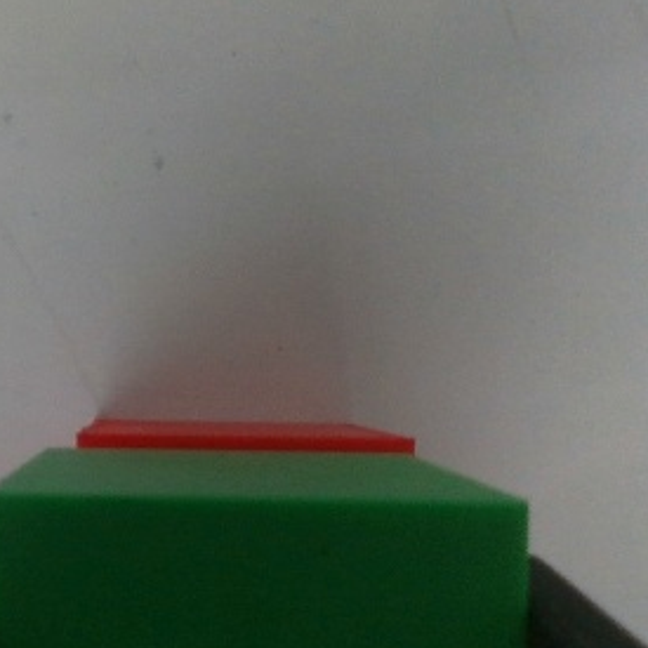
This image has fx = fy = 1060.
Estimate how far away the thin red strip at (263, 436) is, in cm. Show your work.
Physical span ~ 6.1 cm
Opposite edges: (79, 433), (413, 440)
Span in pixels = sqrt((413 - 79)**2 + (440 - 433)**2) = 334 px
Distance = focal length * physical span / span in pixels = 1060 * 6.1 / 334 = 19.4 cm
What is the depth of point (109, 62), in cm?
19.6
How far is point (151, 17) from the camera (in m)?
0.196
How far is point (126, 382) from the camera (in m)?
0.199
